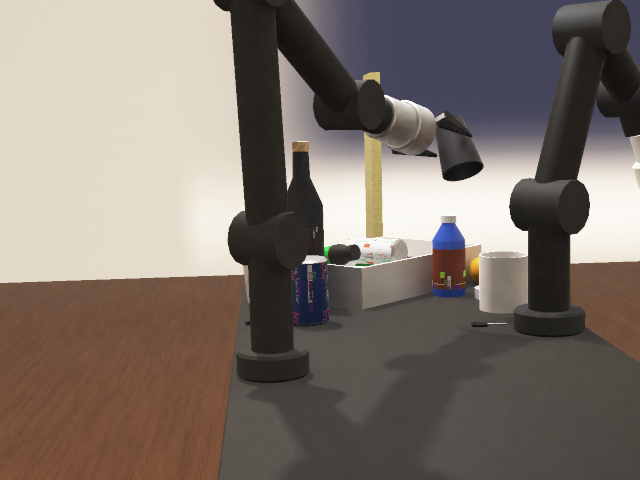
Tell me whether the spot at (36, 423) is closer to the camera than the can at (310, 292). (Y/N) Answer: N
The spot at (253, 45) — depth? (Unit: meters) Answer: 1.27
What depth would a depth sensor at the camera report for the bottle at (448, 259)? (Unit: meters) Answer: 1.88
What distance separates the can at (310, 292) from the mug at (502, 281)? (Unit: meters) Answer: 0.34
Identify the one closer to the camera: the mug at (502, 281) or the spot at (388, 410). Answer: spot at (388, 410)
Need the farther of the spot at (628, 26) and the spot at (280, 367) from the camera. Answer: spot at (628, 26)
